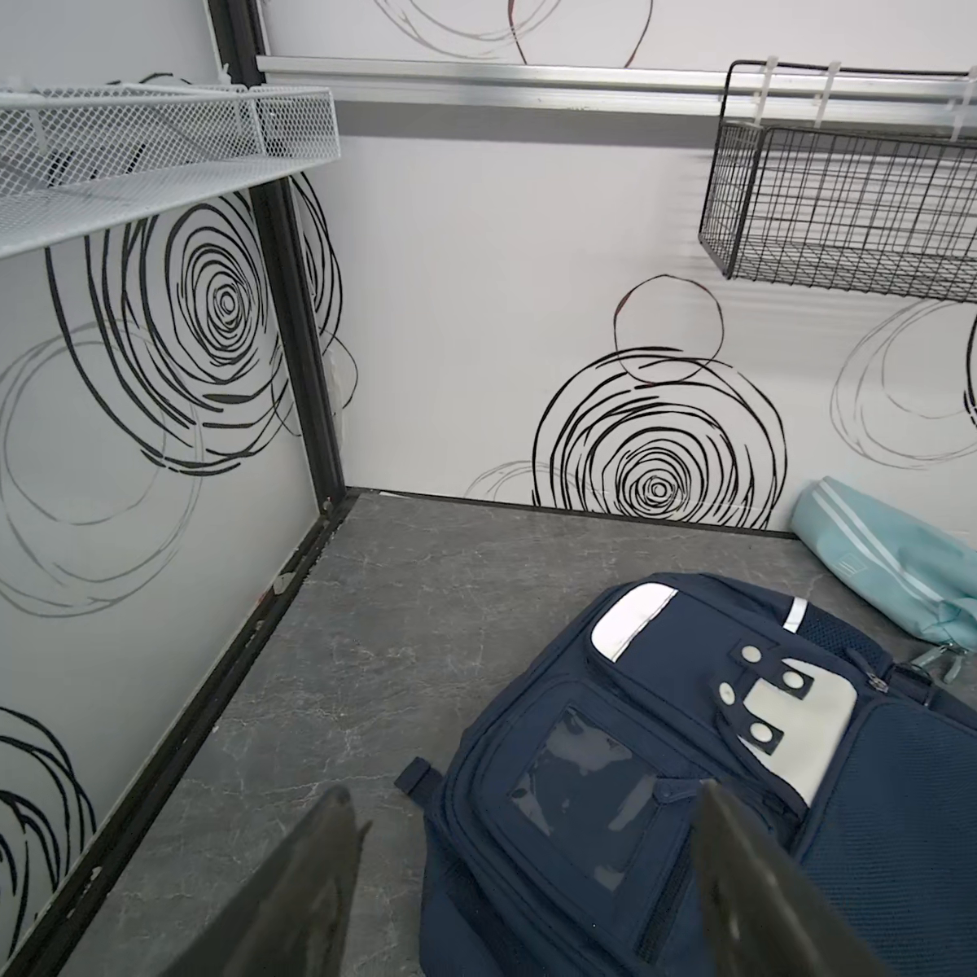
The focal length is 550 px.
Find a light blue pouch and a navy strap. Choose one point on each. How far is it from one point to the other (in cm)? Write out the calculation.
Light blue pouch: pixel (926, 581), depth ≈ 55.1 cm
Navy strap: pixel (422, 771), depth ≈ 42.0 cm
Offset in the image plane ≈ 49.8 cm
Depth offset = 55.1 - 42.0 = 13.1 cm
Distance = √(offset in the image plane² + depth offset²) = √(49.8² + 13.1²) = 51.5 cm
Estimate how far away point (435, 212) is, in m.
0.584
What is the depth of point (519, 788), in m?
0.348
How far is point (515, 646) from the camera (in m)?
0.521
